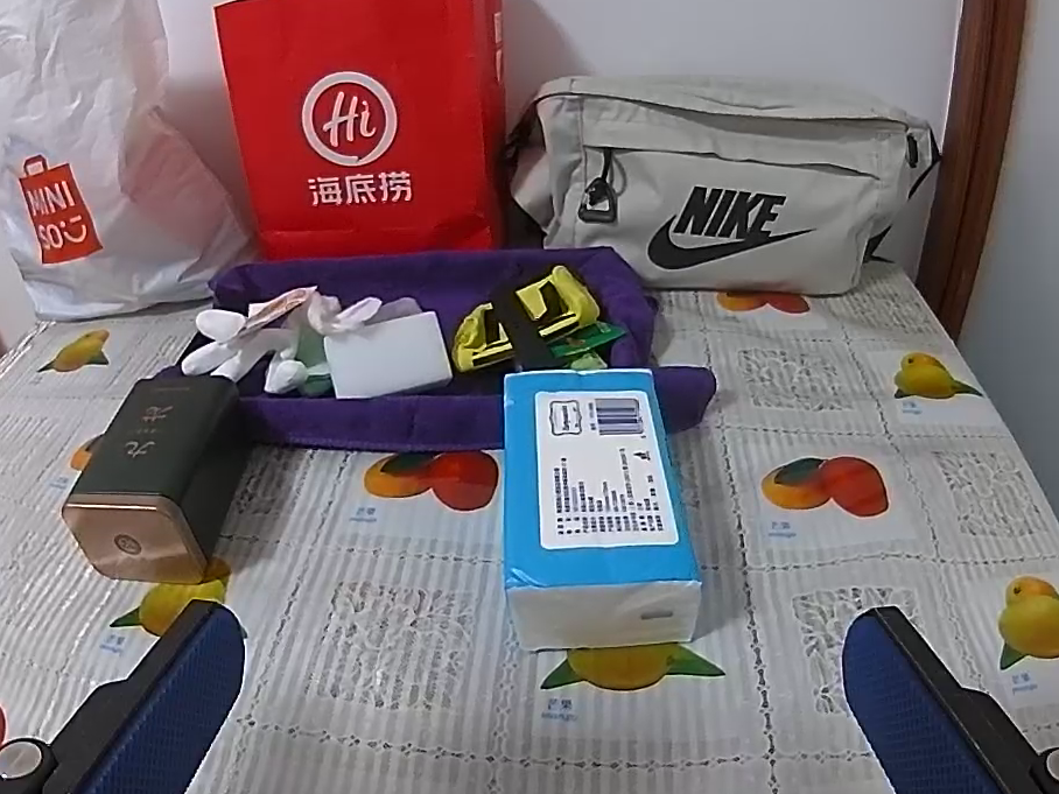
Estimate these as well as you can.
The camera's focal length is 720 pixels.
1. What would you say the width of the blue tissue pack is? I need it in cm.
8.6 centimetres
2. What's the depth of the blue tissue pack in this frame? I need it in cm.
32.4 centimetres
